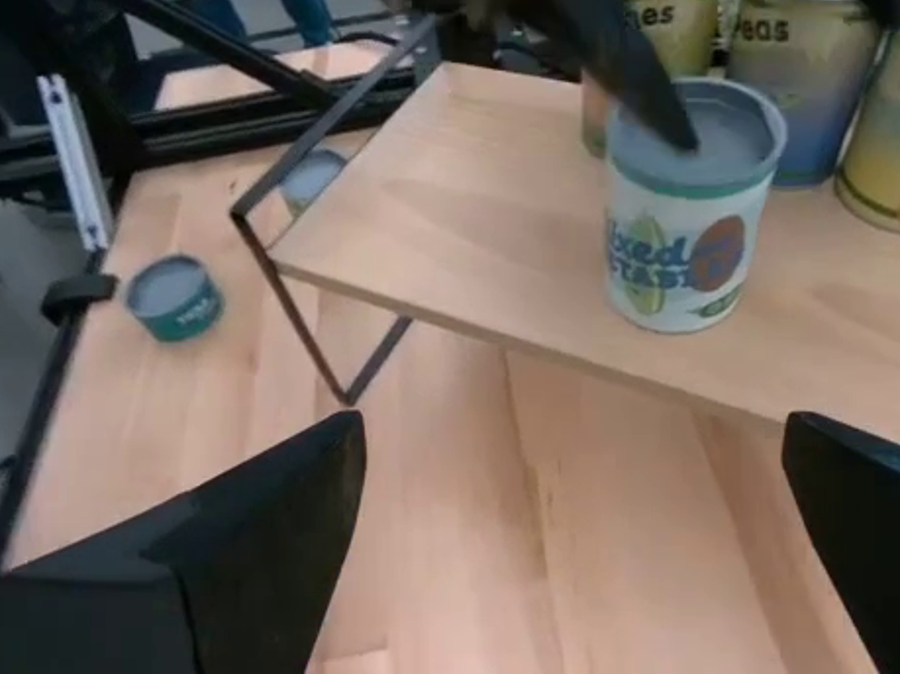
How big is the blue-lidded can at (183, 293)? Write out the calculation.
Actual size ≈ 5.7 cm
Opposite edges: (142, 321), (209, 277)
Size in pixels = √((209 - 142)² + (321 - 277)²) = 80 px
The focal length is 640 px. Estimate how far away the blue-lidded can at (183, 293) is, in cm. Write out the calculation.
Distance from the camera = focal length × actual size / size in pixels = 640 × 5.7 / 80 = 45.6 cm
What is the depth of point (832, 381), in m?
0.255
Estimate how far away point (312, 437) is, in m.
0.093
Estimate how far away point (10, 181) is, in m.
0.615
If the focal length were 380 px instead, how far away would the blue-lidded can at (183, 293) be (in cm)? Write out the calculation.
Distance from the camera = focal length × actual size / size in pixels = 380 × 5.7 / 80 = 27.1 cm
